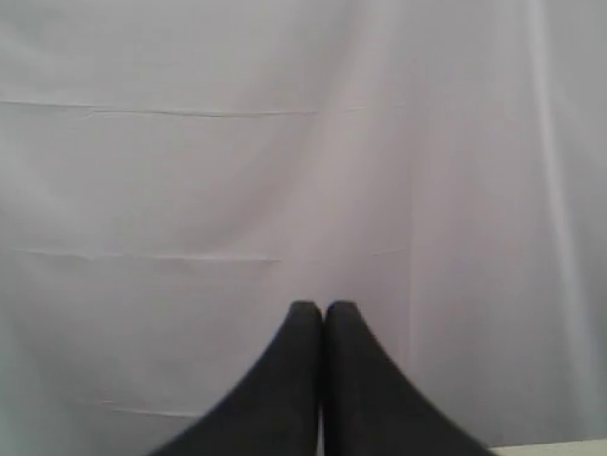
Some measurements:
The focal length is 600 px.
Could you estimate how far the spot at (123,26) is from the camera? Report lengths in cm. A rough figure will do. 88 centimeters
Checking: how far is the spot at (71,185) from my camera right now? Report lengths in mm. 933 millimeters
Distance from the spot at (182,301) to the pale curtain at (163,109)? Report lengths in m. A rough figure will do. 0.31 meters
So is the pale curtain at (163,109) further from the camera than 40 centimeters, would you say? yes
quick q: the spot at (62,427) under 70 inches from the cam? yes
